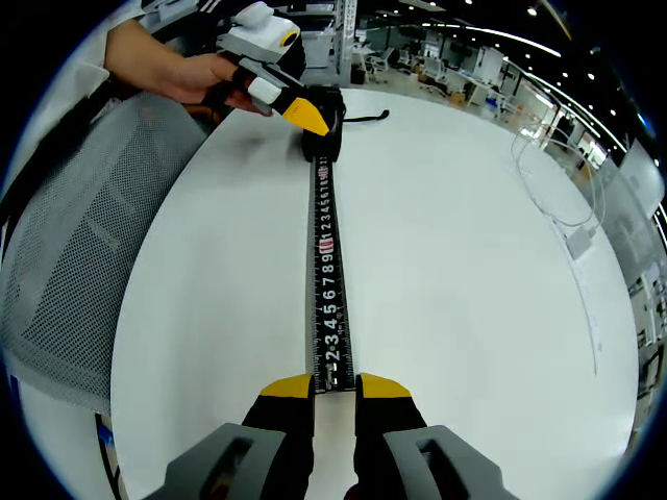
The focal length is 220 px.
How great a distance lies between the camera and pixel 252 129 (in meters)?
0.296

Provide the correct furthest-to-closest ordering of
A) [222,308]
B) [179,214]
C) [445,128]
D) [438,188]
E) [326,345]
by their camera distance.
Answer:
[445,128], [438,188], [179,214], [222,308], [326,345]

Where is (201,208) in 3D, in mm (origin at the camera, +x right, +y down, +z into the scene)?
(-143, -60, 198)

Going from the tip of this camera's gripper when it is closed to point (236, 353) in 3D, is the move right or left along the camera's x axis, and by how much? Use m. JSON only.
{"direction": "left", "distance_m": 0.073}

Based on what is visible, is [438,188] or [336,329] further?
[438,188]

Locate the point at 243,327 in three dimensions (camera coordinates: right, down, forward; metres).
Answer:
(-0.066, 0.044, 0.142)

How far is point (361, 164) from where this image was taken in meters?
0.244

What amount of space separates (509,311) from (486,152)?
334mm

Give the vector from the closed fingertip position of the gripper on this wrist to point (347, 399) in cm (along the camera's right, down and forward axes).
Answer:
(0.3, 2.4, -0.3)

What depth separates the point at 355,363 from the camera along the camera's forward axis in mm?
136

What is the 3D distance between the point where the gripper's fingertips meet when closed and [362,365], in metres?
0.017

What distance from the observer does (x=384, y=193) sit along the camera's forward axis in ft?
0.716

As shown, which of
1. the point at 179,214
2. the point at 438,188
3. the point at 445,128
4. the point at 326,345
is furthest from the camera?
the point at 445,128

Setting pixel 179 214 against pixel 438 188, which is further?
pixel 438 188

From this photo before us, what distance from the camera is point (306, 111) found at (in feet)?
0.611

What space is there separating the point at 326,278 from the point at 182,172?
267 millimetres

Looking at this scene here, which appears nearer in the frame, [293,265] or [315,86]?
[293,265]

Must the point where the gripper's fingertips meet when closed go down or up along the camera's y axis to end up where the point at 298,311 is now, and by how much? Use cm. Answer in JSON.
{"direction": "up", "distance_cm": 2.9}

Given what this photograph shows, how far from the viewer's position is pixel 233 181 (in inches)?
8.68

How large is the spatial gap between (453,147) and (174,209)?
1.389 feet

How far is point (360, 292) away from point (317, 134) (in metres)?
0.179

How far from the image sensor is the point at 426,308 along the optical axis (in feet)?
0.516

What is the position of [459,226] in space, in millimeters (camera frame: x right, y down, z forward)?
(128, -41, 203)

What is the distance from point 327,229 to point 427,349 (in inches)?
4.74

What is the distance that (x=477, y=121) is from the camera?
0.434 metres

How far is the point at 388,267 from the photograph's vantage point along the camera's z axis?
17.4 cm

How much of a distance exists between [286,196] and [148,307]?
6.74 inches
